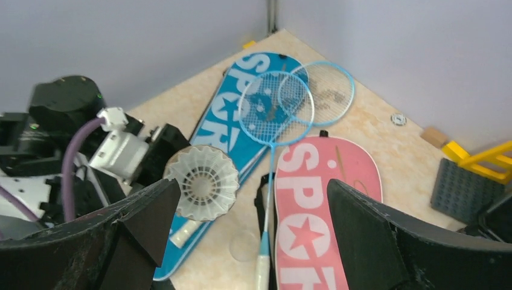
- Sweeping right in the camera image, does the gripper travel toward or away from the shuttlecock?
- Away from.
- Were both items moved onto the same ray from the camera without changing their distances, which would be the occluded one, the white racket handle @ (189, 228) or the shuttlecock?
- The white racket handle.
